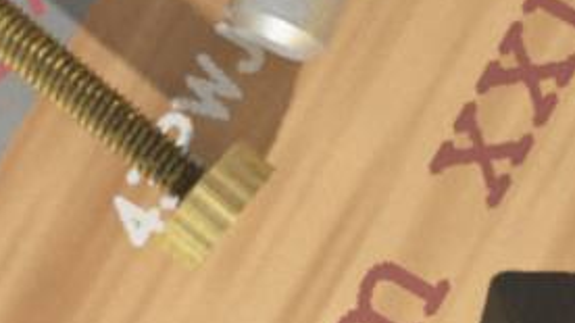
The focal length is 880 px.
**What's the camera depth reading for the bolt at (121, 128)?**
Roughly 12.1 cm.

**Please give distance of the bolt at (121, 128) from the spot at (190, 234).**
Roughly 1.8 cm.

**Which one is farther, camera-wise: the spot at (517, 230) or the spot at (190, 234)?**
The spot at (517, 230).

